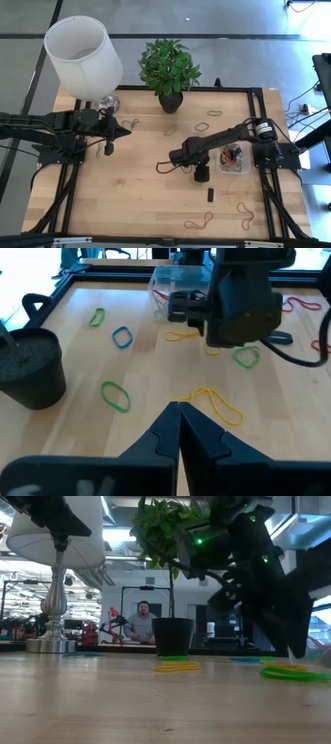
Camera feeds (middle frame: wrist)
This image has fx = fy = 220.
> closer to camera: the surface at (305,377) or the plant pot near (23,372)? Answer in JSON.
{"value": "plant pot near (23,372)"}
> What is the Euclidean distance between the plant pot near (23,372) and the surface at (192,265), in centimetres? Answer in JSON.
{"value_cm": 50.6}
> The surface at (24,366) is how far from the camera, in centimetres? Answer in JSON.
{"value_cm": 32.2}
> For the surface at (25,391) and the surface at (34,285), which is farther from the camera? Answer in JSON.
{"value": "surface at (34,285)"}
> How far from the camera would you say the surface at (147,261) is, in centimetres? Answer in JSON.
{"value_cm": 75.8}
